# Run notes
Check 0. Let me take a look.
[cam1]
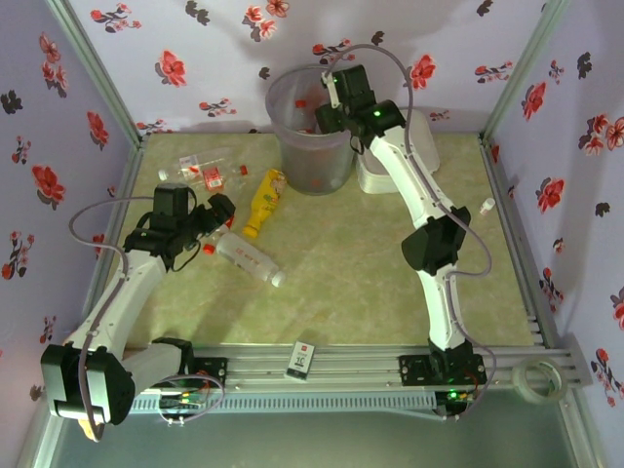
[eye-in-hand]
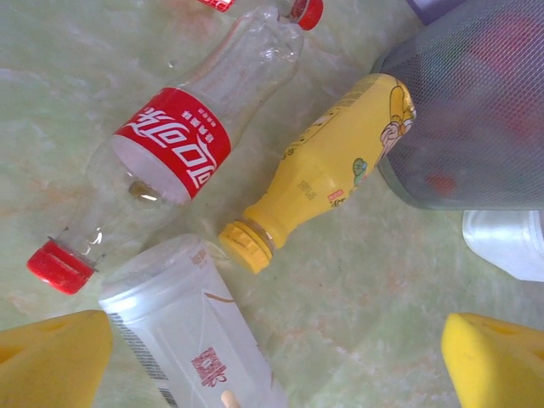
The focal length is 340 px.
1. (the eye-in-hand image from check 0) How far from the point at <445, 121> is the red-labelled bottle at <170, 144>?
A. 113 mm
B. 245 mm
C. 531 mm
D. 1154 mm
B
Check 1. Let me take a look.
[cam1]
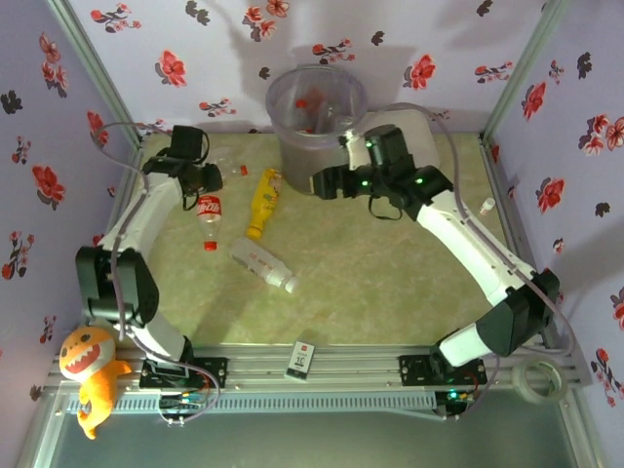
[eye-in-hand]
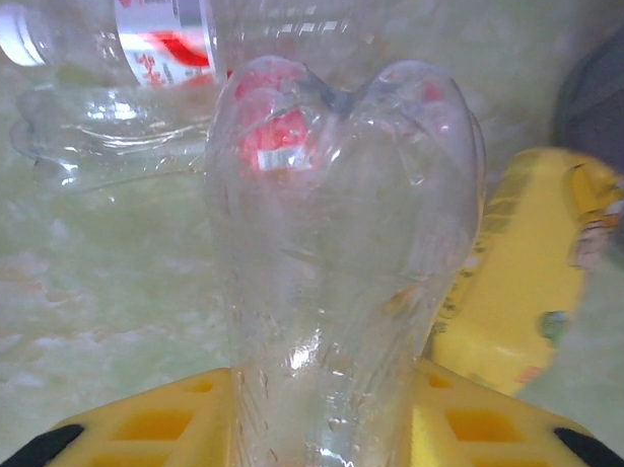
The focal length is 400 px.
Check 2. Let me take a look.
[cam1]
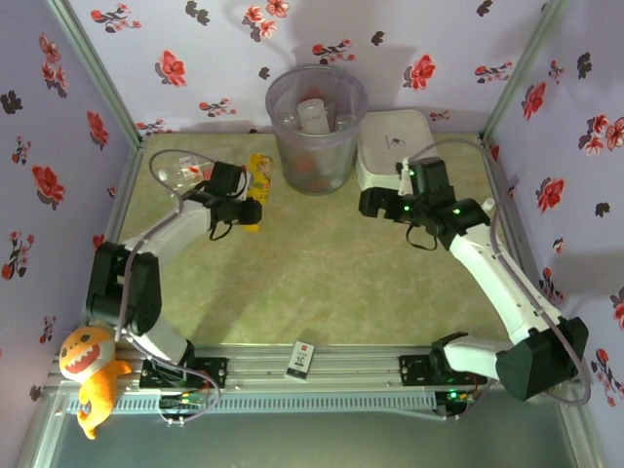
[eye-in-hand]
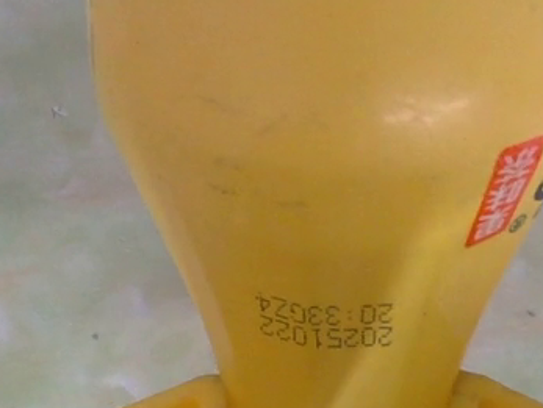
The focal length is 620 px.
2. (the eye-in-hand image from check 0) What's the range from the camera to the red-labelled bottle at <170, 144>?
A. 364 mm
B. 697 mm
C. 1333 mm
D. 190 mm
D
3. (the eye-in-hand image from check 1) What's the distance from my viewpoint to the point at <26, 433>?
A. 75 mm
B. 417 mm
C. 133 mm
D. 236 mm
D
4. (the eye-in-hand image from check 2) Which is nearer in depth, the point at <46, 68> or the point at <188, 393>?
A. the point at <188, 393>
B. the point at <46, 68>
A
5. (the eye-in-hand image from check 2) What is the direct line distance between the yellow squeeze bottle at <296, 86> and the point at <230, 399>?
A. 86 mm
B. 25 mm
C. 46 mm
C
